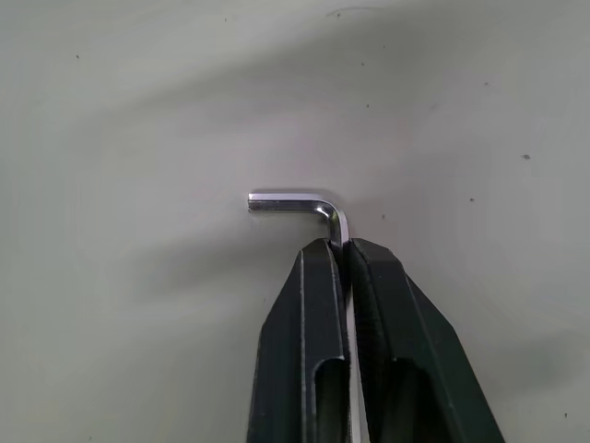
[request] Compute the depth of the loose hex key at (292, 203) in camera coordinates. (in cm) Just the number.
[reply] 10.4
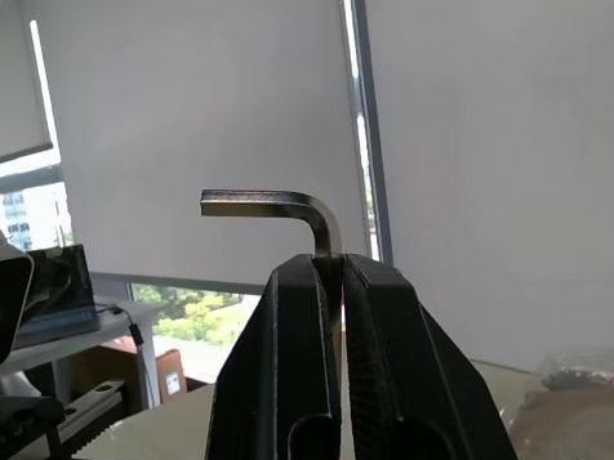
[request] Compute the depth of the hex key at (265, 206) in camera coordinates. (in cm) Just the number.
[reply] 10.5
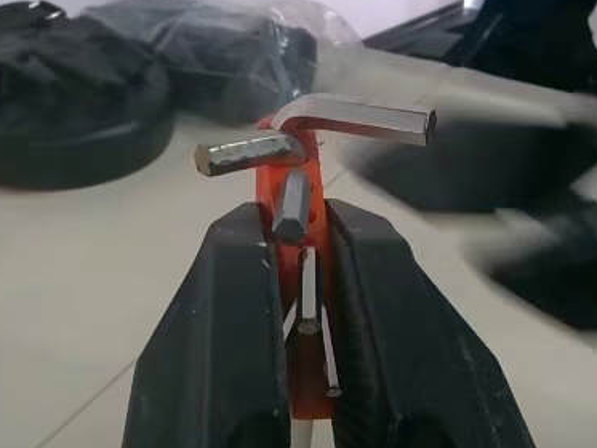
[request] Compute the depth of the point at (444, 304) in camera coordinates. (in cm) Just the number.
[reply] 7.5
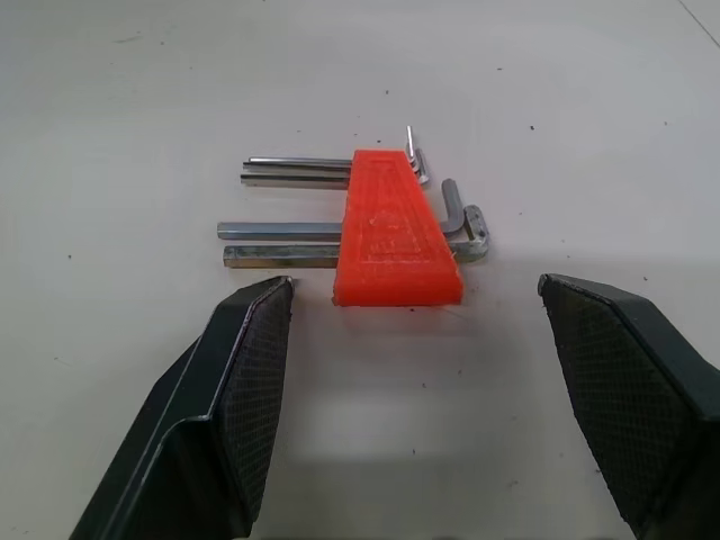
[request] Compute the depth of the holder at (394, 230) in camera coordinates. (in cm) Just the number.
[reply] 10.0
